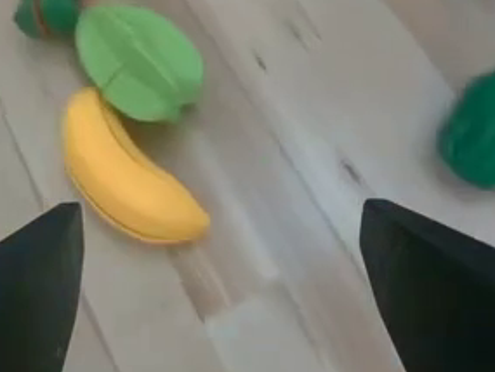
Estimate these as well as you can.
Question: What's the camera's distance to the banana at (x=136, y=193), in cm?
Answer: 25.9cm

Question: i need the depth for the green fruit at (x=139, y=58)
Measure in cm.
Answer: 27.8cm

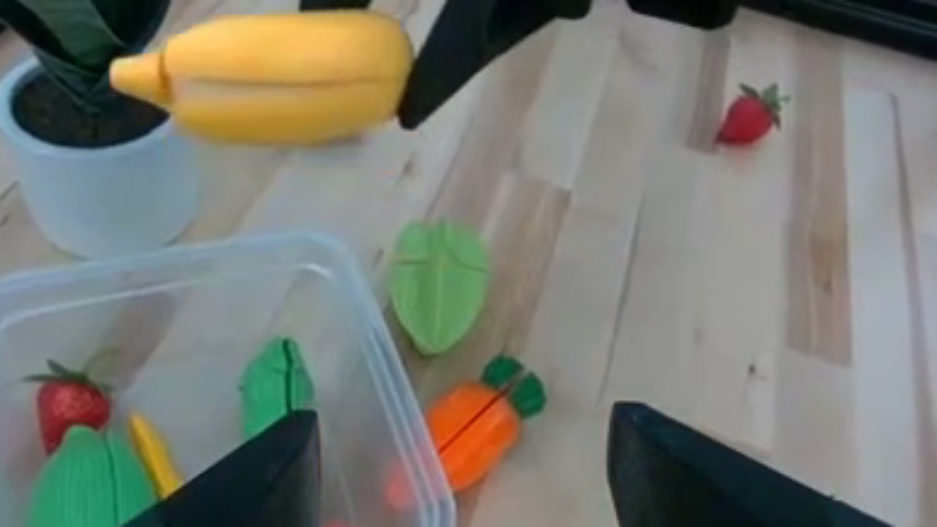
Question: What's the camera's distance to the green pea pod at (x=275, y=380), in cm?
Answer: 35.7cm

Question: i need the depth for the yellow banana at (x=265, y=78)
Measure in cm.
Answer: 18.3cm

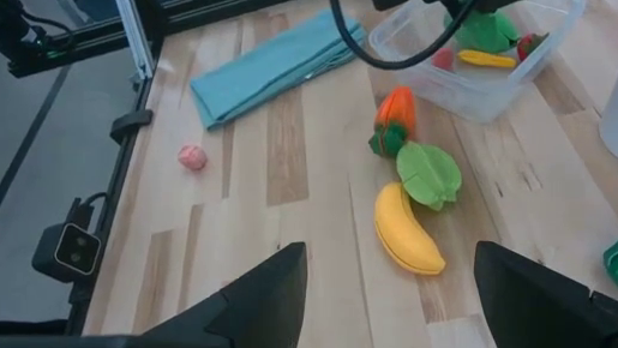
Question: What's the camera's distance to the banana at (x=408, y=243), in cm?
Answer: 31.9cm

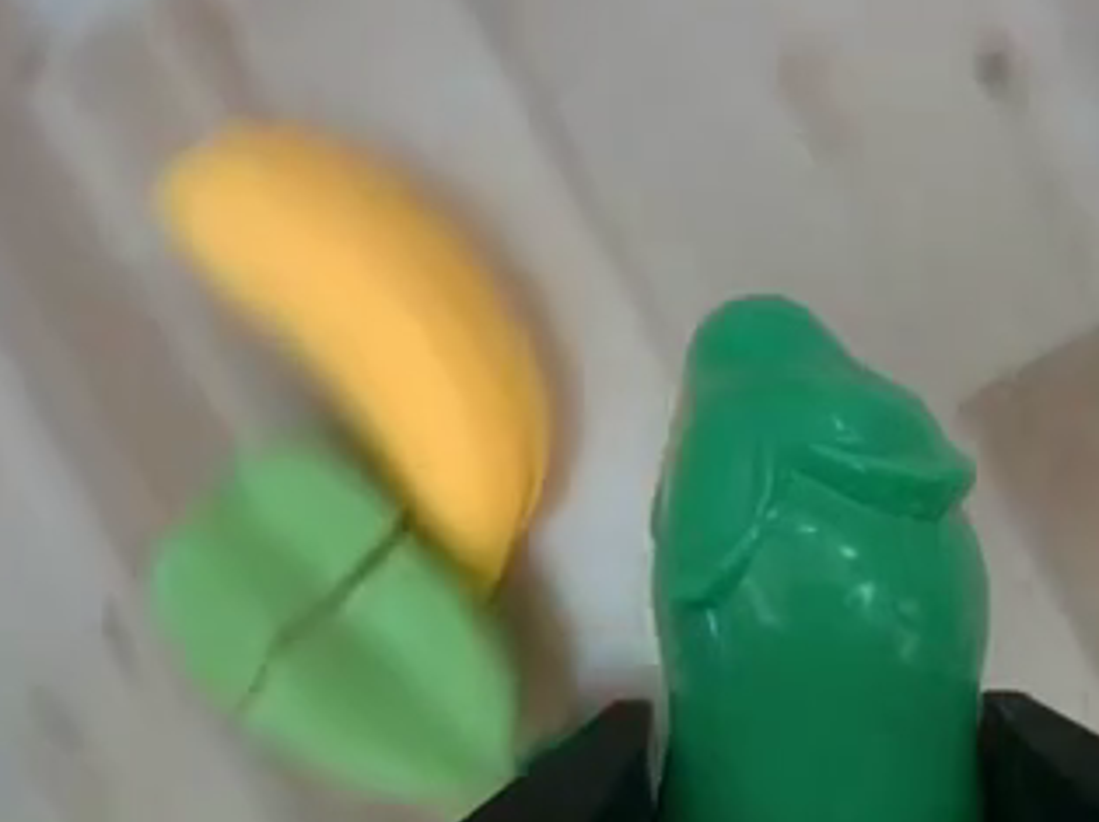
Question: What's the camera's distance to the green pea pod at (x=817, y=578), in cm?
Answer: 9.0cm

